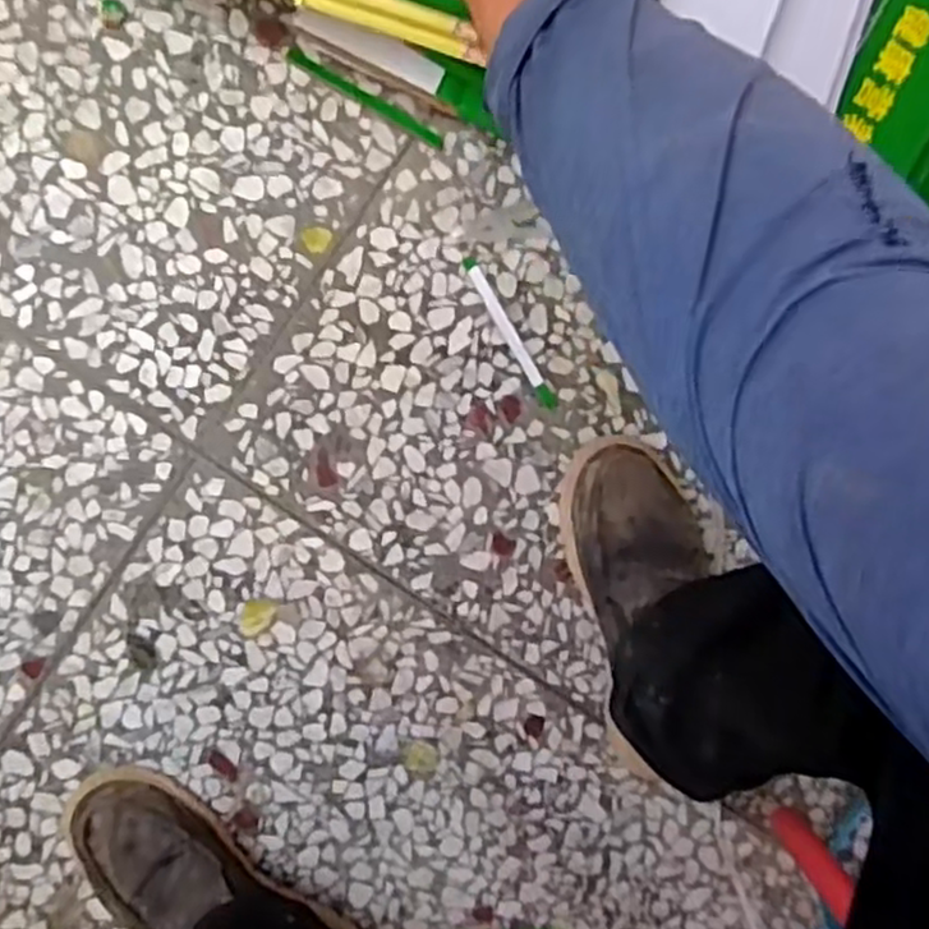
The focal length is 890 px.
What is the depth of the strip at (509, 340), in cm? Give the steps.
Opposite edges: (465, 259), (553, 407)
Actual size: about 13.3 cm
Apparent size = sqrt((553 - 465)^2 + (407 - 259)^2) = 172 px
Depth = focal length * actual size / apparent size = 890 * 13.3 / 172 = 68.8 cm
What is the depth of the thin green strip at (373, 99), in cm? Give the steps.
Opposite edges: (286, 52), (443, 143)
Actual size: about 13.6 cm
Apparent size = sqrt((443 - 286)^2 + (143 - 52)^2) = 181 px
Depth = focal length * actual size / apparent size = 890 * 13.6 / 181 = 66.9 cm
